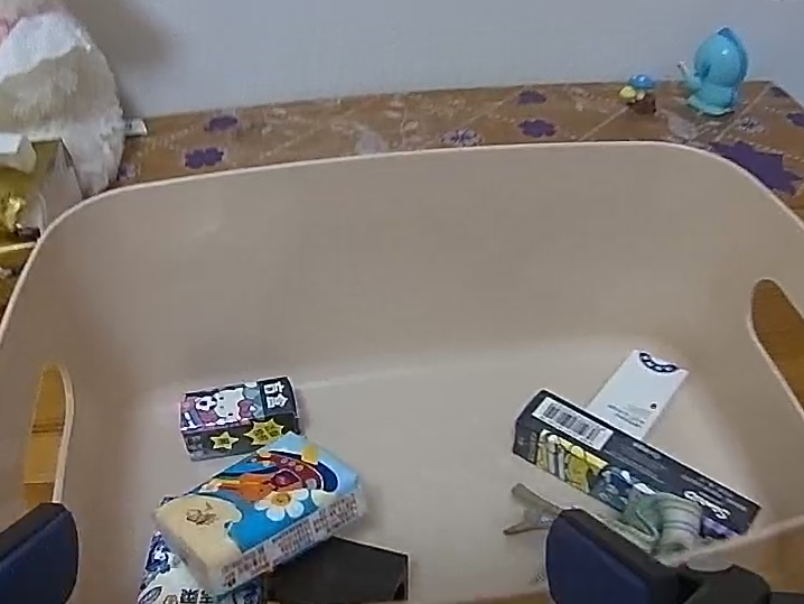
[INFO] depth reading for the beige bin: 14.4 inches
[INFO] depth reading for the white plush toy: 19.1 inches
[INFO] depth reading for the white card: 14.4 inches
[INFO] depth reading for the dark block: 11.1 inches
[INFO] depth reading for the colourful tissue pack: 11.0 inches
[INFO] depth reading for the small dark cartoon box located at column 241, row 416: 14.1 inches
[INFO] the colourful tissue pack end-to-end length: 2.7 inches
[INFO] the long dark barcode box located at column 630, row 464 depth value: 12.6 inches
